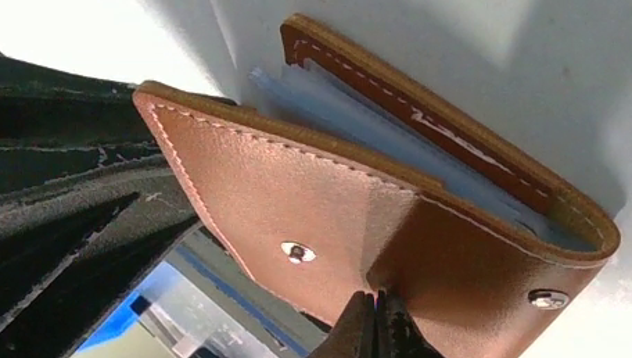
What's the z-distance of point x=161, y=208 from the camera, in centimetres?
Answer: 14.9 centimetres
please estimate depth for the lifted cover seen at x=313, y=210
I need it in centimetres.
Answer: 11.7 centimetres
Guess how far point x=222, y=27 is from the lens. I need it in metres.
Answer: 0.141 metres
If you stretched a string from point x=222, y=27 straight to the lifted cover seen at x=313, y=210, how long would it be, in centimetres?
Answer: 5.1 centimetres
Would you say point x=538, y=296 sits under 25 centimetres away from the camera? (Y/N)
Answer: Y
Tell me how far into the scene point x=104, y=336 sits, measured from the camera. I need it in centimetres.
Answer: 75.2 centimetres
